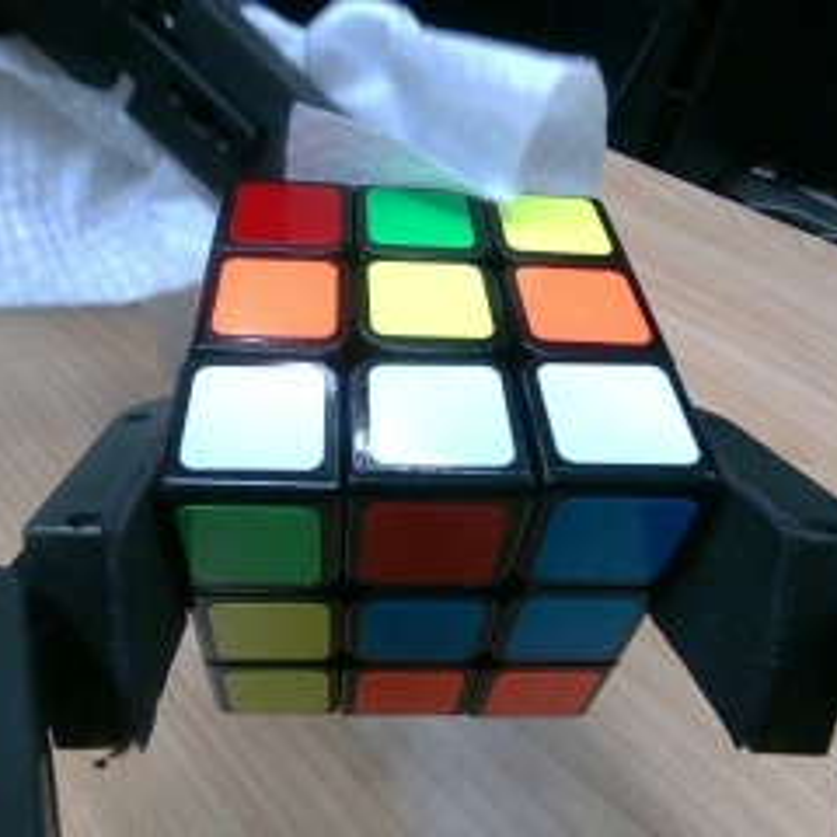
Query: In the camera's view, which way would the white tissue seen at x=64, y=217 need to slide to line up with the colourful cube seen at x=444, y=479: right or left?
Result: right
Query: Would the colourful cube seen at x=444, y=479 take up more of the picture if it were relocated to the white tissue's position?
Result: no
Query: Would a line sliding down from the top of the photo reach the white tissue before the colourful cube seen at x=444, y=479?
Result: yes
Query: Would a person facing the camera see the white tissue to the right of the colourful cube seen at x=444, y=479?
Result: yes
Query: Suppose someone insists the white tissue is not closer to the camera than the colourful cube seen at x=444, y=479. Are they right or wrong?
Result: right
